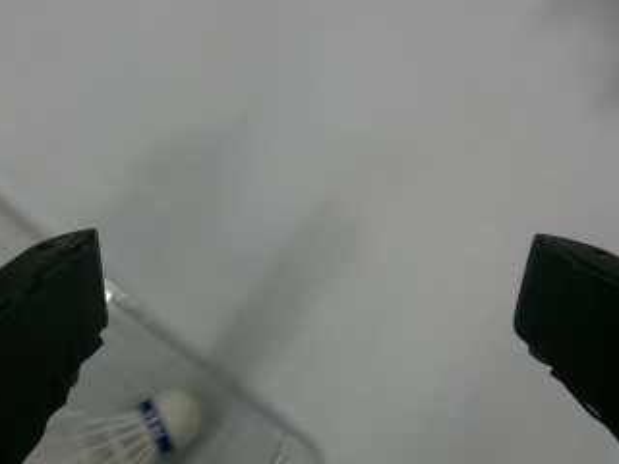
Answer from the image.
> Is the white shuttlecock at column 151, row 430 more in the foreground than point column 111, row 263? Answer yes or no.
Yes
